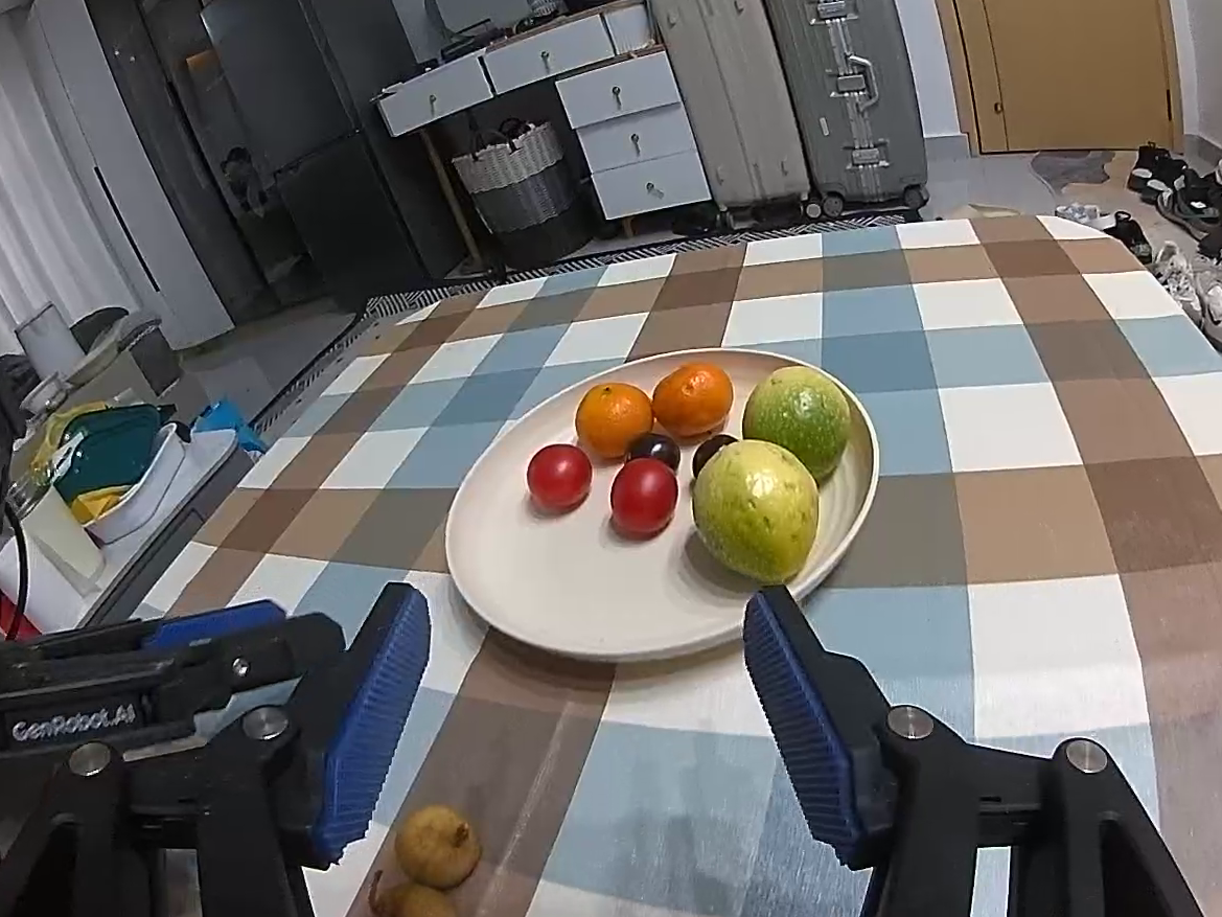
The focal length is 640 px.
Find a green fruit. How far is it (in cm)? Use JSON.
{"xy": [756, 497], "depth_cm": 21.5}
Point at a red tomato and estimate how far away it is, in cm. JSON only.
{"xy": [558, 473], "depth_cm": 30.3}
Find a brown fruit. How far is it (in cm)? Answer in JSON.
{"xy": [437, 846], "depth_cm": 17.0}
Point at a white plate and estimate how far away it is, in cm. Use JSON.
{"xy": [565, 586], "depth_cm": 27.0}
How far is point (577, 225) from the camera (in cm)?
231.8
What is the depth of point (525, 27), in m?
1.946
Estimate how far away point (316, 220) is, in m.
2.432
